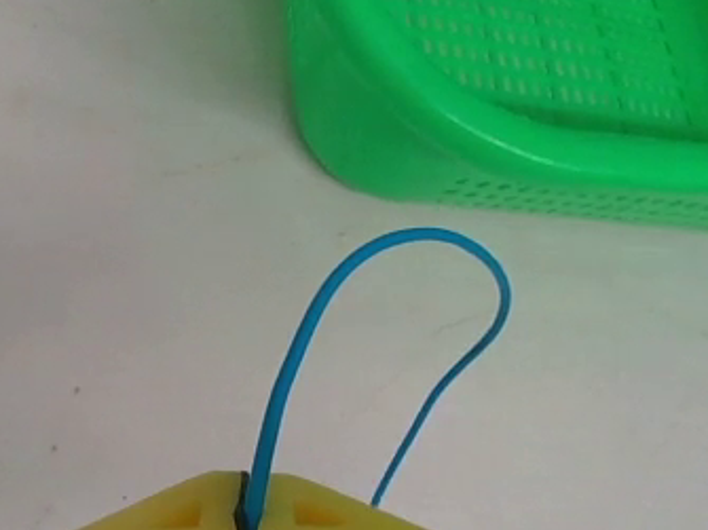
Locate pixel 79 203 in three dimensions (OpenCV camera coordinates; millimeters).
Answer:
(-81, -18, 238)

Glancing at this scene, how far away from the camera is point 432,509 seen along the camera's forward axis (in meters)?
0.256

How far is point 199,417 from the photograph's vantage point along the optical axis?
23.4 centimetres

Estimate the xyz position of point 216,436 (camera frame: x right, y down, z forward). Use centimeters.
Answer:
(-3.9, 4.8, 23.4)

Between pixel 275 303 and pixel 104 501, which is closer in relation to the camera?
pixel 104 501

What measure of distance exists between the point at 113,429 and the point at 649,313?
200 mm

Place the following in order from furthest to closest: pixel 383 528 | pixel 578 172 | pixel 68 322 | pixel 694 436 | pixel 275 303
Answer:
pixel 694 436, pixel 275 303, pixel 68 322, pixel 578 172, pixel 383 528

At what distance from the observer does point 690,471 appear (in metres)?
0.303

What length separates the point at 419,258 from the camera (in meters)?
0.285

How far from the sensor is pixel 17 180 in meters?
0.232

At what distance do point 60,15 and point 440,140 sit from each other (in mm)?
142

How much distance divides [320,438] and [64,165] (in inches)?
4.37

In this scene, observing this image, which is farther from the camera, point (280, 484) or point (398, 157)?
point (398, 157)

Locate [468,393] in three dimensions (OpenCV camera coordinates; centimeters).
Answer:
(3.5, 4.1, 27.5)

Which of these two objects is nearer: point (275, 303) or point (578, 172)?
point (578, 172)

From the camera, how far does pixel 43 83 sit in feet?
0.804

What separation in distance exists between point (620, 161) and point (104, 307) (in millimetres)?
140

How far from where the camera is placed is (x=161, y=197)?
251 mm

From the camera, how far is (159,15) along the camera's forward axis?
272 millimetres

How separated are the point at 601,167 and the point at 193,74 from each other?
0.449ft

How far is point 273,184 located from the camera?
27.0 cm

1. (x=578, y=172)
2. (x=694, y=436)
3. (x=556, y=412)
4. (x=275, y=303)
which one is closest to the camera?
(x=578, y=172)

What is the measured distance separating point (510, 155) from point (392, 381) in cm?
9.8
